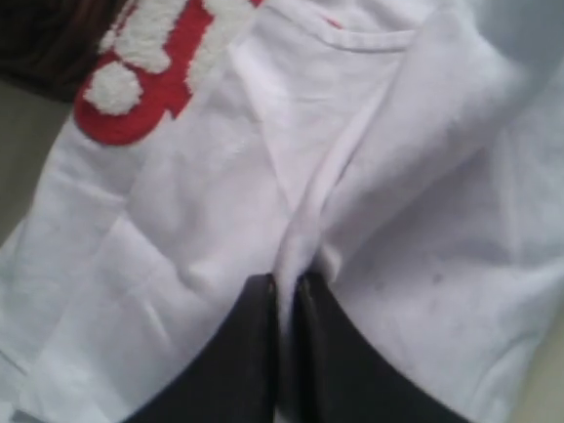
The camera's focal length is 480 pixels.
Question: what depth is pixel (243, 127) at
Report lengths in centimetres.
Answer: 17.9

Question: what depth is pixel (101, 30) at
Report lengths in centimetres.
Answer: 19.8

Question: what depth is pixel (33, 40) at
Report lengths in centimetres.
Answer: 18.4

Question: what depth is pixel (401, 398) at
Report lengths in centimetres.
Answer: 6.9

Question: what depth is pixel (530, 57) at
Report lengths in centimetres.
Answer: 17.0

